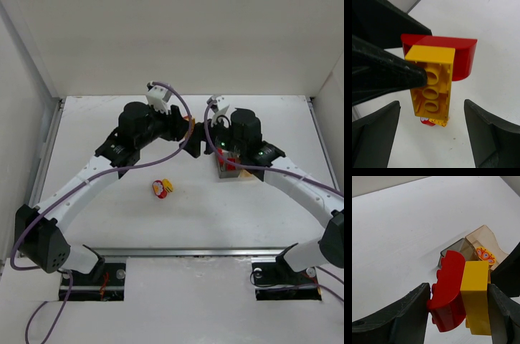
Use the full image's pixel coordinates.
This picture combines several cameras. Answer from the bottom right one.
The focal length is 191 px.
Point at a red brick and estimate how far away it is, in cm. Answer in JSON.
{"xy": [448, 292], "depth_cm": 13.4}
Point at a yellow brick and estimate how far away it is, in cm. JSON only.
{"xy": [477, 295], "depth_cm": 13.4}
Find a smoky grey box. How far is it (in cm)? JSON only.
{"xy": [464, 248], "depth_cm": 49.6}
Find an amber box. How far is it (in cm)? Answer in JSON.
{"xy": [484, 238], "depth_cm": 53.8}
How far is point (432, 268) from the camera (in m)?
0.478
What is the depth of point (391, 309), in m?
0.092
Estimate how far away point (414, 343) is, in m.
0.104
